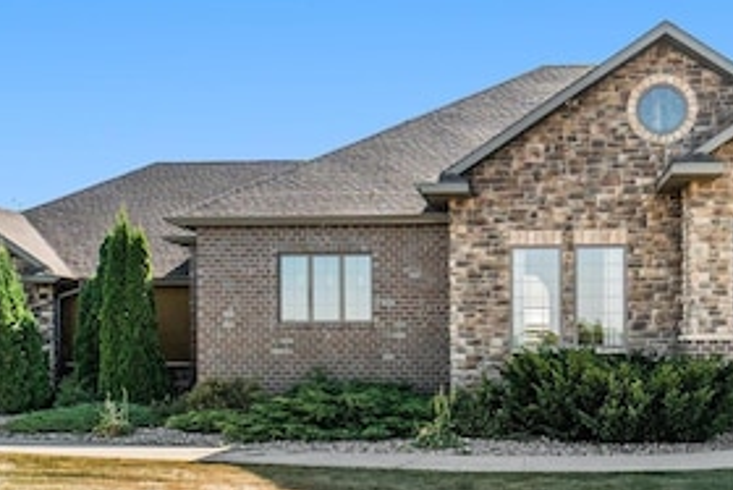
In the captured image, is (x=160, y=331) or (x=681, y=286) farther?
(x=160, y=331)

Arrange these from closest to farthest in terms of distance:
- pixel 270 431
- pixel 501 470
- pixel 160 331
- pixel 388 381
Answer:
pixel 501 470 → pixel 270 431 → pixel 388 381 → pixel 160 331

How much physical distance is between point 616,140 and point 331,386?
22.2ft

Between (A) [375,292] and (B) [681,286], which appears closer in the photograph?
(B) [681,286]

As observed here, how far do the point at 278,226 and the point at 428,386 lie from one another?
14.0 feet

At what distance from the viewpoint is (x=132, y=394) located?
1645 cm

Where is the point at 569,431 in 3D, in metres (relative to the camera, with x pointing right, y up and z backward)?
(3.03, -2.77, -11.26)

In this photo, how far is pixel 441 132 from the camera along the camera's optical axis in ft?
59.6

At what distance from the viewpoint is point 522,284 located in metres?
13.9

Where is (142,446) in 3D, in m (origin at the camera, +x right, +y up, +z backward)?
(-3.33, -3.08, -12.27)

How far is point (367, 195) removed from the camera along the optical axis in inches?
630

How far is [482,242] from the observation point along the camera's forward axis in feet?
45.8

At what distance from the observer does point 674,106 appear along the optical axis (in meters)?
13.6

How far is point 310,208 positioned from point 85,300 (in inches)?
233

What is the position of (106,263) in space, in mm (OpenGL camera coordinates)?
(-5172, -449, -17013)

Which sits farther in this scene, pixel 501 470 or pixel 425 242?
pixel 425 242

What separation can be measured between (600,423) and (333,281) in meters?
6.59

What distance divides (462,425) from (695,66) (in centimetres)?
745

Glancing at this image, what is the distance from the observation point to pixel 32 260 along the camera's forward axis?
62.2 ft

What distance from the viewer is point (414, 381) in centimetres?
1522

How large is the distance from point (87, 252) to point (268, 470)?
12235 millimetres

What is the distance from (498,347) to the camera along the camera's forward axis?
1381cm

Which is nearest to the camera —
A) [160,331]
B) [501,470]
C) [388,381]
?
[501,470]
